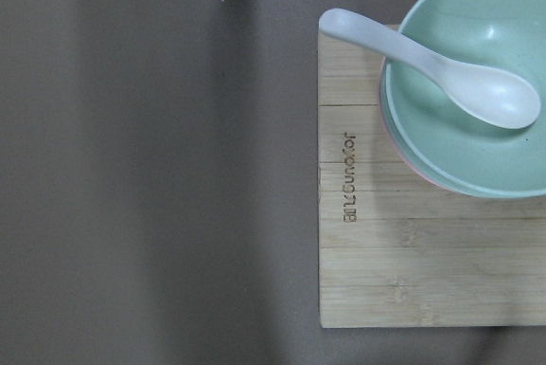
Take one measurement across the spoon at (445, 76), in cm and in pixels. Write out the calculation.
Real span ≈ 15.2 cm
Endpoints: (319, 28), (539, 113)
Span in pixels = sqrt((539 - 319)^2 + (113 - 28)^2) = 236 px
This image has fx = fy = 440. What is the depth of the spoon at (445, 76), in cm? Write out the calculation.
Depth = focal length * real span / span in pixels = 440 * 15.2 / 236 = 28.3 cm
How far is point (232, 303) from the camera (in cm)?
36.1
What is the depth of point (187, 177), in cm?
36.0
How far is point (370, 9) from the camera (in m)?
0.355
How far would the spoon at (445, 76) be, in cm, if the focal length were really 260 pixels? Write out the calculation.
Depth = focal length * real span / span in pixels = 260 * 15.2 / 236 = 16.7 cm
